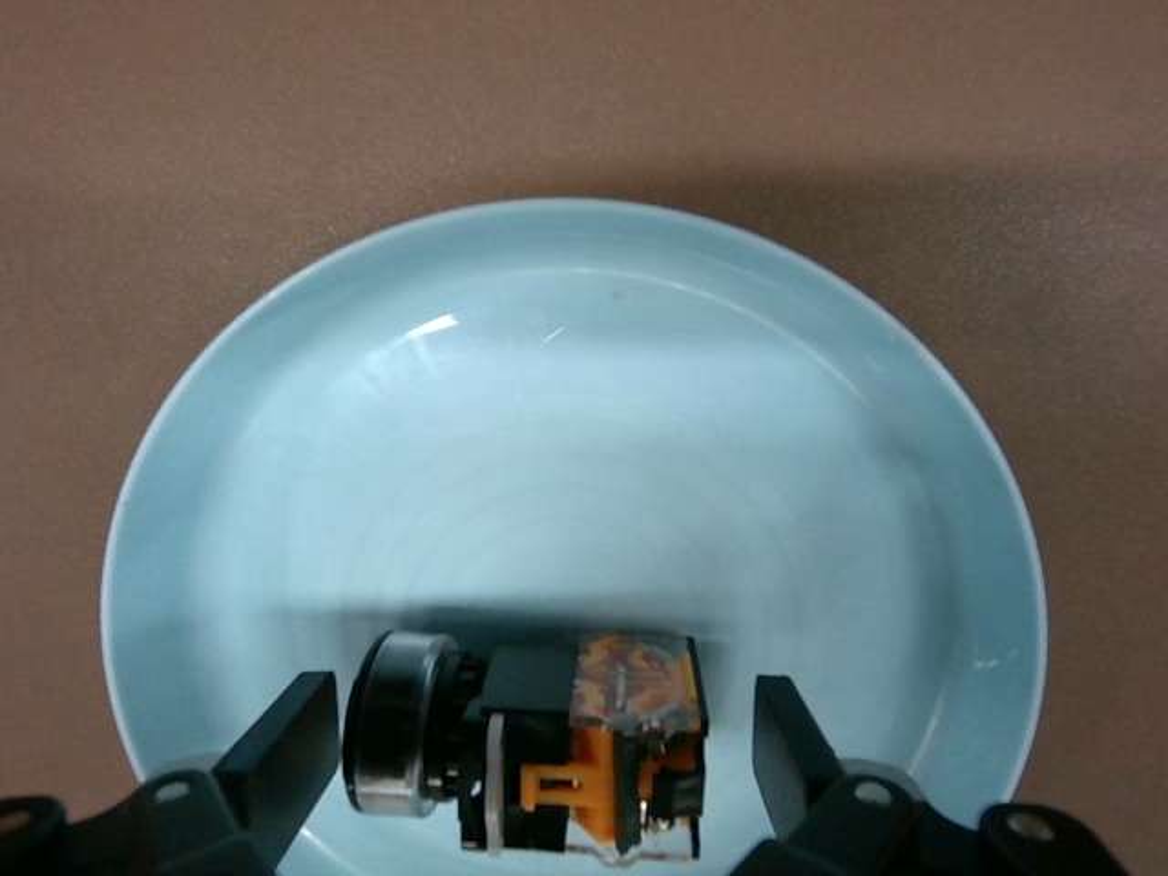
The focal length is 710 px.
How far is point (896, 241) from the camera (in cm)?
13.7
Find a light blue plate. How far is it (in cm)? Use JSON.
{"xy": [513, 420], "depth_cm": 14.3}
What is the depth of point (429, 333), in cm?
13.7
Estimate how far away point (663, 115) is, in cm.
13.3
